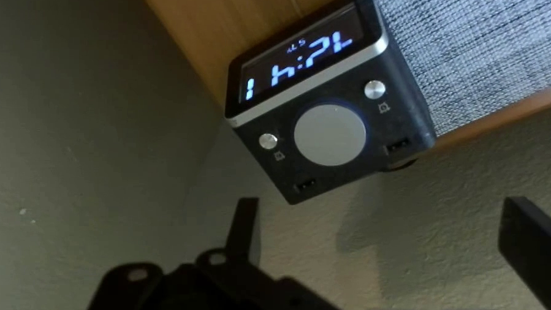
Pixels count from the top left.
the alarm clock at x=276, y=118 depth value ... 24.8cm
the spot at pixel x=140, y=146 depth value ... 62.0cm
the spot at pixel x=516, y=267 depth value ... 14.5cm
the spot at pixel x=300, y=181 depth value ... 26.7cm
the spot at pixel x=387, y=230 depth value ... 38.8cm
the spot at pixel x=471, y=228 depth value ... 34.6cm
